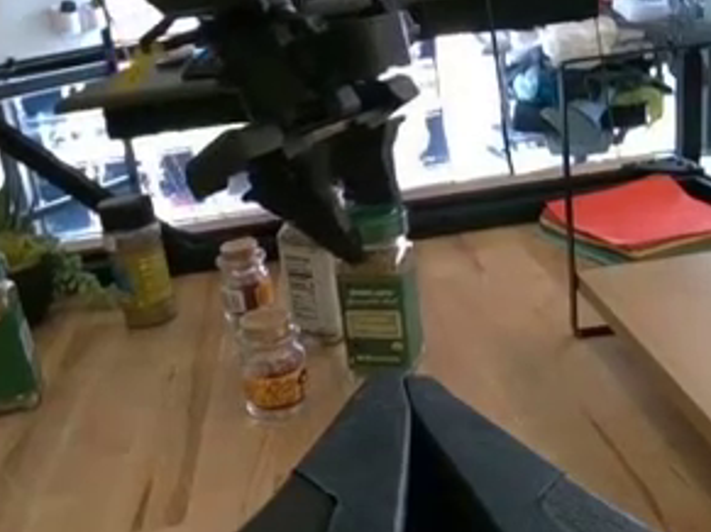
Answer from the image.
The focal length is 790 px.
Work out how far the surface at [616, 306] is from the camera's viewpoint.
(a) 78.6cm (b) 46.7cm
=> (b)
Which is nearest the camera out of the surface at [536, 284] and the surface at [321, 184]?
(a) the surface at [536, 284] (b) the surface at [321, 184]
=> (b)
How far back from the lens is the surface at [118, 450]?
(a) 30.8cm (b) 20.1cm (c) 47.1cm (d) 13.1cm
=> (c)
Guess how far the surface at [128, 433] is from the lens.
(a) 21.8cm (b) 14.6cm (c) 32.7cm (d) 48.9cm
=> (d)
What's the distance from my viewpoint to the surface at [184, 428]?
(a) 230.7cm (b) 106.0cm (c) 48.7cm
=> (c)
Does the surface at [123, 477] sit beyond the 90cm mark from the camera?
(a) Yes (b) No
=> (b)
